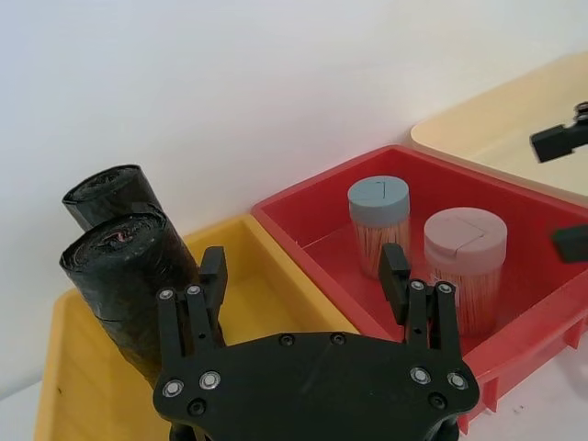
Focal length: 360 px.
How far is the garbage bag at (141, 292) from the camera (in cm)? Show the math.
Real span ≈ 4.8 cm
Edges: (100, 321), (192, 258)
Span in the image = sqrt((192 - 100)^2 + (321 - 258)^2) = 112 px
Distance from the camera = focal length * real span / span in the image = 360 * 4.8 / 112 = 15.4 cm
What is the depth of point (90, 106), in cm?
26.8
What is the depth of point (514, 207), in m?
0.293
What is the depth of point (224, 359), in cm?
9.5
